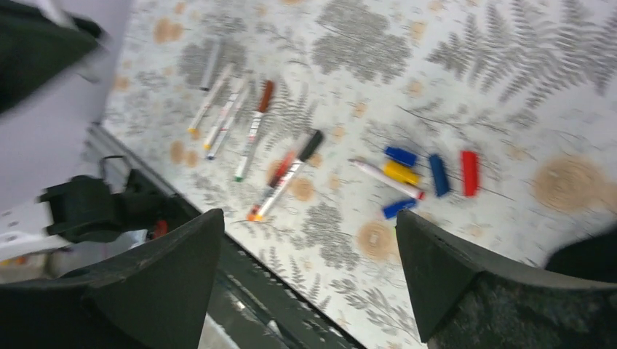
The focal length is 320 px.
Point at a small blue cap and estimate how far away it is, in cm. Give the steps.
Location: (405, 158)
Edge pixels: (386, 149), (414, 162)
Apparent size = sqrt((414 - 386)**2 + (162 - 149)**2) = 31 px
Actual size ~ 3.1 cm
Distance from the camera = focal length * actual size / apparent size = 320 * 3.1 / 31 = 32.0 cm
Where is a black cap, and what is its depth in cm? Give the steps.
Location: (316, 139)
Edge pixels: (301, 161), (321, 131)
Apparent size = sqrt((321 - 301)**2 + (161 - 131)**2) = 36 px
Actual size ~ 4.2 cm
Distance from the camera = focal length * actual size / apparent size = 320 * 4.2 / 36 = 37.3 cm
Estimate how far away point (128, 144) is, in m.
0.593
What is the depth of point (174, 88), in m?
0.520
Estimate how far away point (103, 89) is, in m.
0.664
